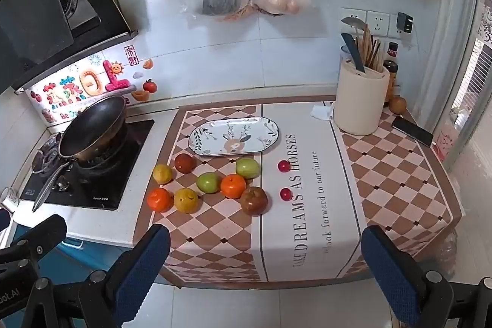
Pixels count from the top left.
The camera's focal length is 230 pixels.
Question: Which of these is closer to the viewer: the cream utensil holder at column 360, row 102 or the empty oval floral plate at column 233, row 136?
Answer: cream utensil holder

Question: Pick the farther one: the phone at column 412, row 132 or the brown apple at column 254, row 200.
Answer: phone

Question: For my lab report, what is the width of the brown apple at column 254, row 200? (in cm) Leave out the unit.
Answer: 6.3

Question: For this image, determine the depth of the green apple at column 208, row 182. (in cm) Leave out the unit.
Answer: 57.3

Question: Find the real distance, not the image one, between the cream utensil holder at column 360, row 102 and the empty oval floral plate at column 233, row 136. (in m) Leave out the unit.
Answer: 0.398

